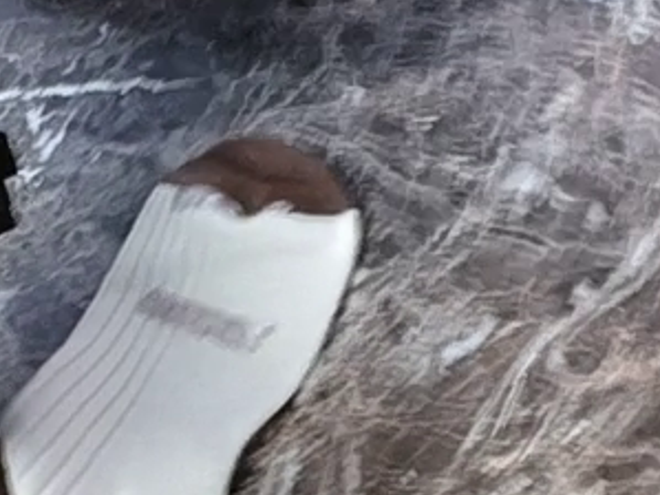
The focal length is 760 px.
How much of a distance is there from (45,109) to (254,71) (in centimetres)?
10.9

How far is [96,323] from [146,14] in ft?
0.54

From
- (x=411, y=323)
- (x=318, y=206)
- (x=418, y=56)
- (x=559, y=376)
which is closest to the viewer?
(x=559, y=376)

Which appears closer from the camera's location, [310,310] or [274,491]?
[274,491]

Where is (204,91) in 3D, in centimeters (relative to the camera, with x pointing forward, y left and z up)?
(27.5, 4.6, 5.8)

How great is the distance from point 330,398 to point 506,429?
4.5 centimetres

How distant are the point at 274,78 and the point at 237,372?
4.48 inches

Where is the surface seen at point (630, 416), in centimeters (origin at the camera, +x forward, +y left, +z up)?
(15.4, -6.6, -3.6)

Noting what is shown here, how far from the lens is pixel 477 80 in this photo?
22.6cm

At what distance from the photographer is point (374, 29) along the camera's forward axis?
0.26 m

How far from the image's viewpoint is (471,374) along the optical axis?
0.573 ft

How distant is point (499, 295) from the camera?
0.602ft

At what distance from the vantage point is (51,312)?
0.24 m

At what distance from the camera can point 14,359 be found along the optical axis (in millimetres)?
235

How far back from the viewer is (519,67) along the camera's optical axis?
223 millimetres

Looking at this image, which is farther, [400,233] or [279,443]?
[400,233]

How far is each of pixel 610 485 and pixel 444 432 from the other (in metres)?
0.04

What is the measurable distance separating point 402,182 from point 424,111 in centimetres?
2.7

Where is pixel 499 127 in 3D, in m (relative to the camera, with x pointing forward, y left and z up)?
(0.213, -0.049, 0.035)

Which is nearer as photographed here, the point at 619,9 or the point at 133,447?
the point at 133,447

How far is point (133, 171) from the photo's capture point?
10.42 inches

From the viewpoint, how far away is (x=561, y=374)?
166 millimetres

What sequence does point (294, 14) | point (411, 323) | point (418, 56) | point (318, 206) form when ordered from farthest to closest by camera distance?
point (294, 14), point (418, 56), point (318, 206), point (411, 323)
